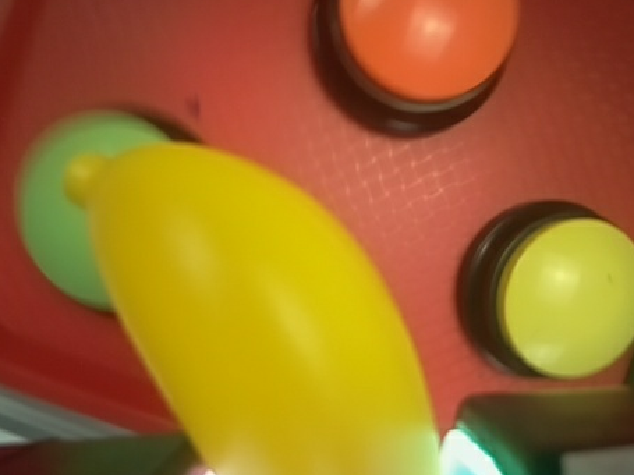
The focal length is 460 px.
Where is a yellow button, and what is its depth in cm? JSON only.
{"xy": [571, 304], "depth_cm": 18.8}
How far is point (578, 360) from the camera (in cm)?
19.5
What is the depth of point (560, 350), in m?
0.193
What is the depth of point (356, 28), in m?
0.166
